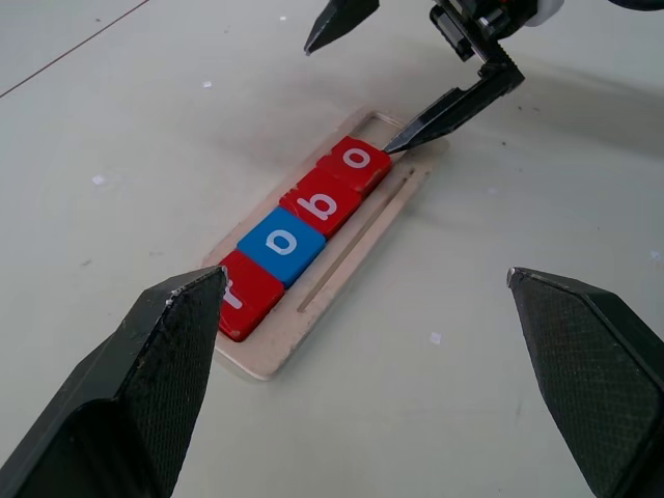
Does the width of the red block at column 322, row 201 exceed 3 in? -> no
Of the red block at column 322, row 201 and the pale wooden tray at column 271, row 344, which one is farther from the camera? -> the red block
